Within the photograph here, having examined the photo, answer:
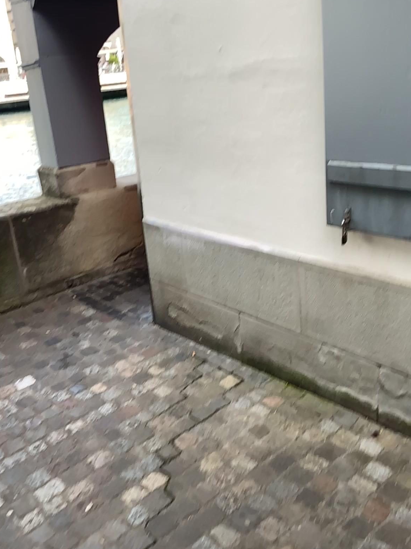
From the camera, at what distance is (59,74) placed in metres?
4.04

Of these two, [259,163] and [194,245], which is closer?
[259,163]

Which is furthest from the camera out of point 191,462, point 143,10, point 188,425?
point 143,10

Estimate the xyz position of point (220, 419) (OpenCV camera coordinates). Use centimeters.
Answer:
(7, 66, 255)

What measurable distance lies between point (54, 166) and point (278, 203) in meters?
2.34

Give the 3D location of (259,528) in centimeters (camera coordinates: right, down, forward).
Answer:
(19, 87, 193)

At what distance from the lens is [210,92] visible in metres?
2.69

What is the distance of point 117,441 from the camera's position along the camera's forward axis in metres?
2.49

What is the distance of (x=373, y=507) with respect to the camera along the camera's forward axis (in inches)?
77.0

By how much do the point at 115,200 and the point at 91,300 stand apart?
2.89ft

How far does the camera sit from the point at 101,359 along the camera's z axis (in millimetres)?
3249

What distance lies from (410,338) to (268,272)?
769mm

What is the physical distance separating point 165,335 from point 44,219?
4.54 feet

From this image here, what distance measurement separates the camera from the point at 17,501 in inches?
87.5

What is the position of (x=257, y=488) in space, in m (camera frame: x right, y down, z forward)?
(0.20, 0.80, 2.12)

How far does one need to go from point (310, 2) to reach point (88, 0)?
239 cm

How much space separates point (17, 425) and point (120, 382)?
0.54 meters

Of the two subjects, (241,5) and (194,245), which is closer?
(241,5)

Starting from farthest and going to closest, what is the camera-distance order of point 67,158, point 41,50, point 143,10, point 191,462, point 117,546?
point 67,158 > point 41,50 > point 143,10 > point 191,462 > point 117,546

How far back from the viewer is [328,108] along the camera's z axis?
2.13m

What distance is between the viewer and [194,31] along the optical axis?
8.73 feet

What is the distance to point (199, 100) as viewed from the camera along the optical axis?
277 cm

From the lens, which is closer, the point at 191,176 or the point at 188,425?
the point at 188,425
